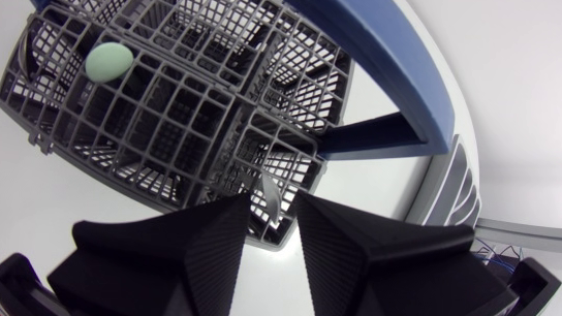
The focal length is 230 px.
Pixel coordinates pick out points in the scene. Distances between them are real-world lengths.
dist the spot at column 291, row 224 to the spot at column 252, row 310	0.21m
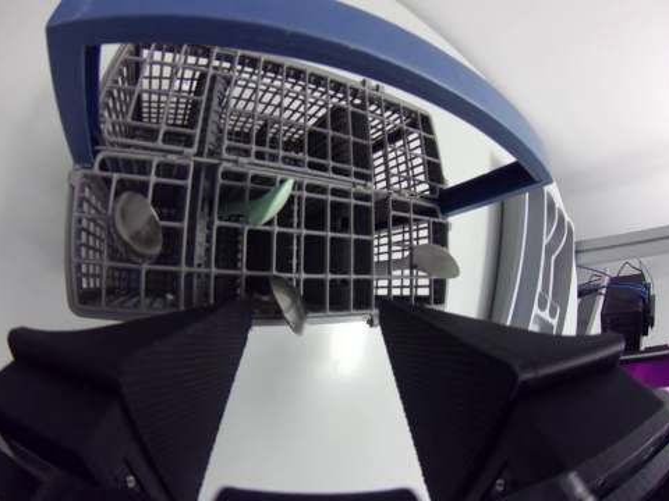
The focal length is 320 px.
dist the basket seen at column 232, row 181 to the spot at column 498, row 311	0.42m
